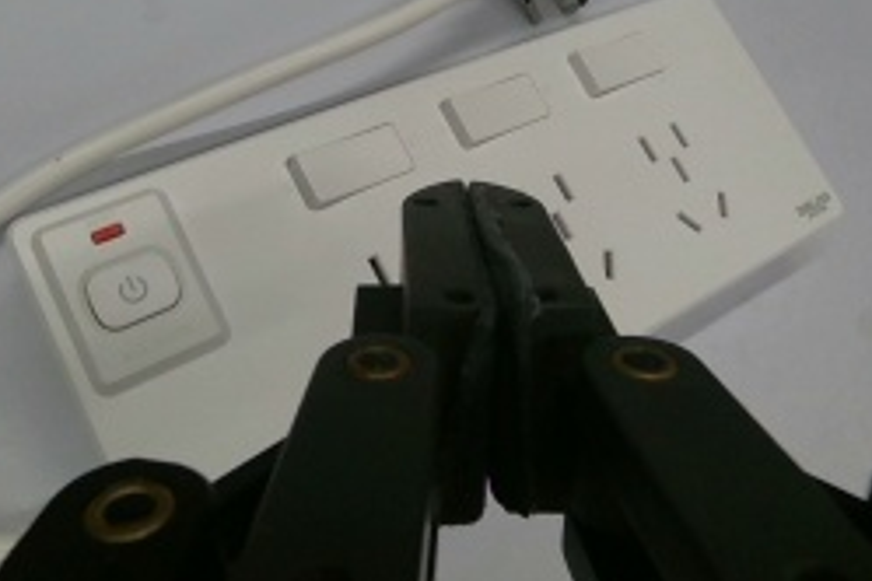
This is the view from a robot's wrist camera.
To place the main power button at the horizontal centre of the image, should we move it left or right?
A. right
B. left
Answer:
A
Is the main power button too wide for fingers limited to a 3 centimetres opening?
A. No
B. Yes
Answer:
A
